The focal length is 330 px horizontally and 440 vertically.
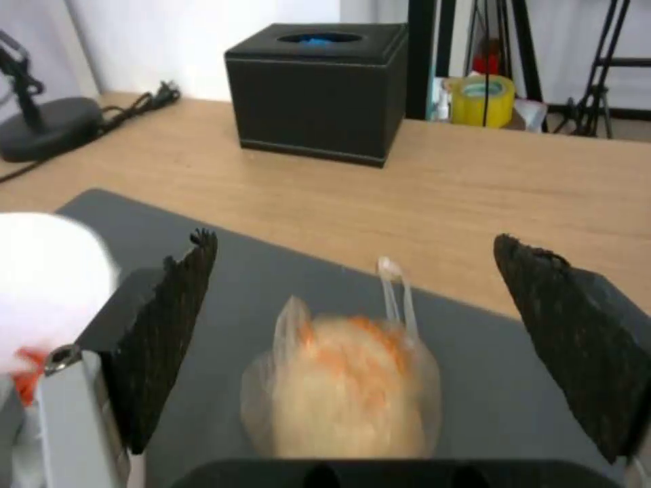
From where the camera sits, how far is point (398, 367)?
147mm

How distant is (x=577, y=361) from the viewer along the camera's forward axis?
0.084 m
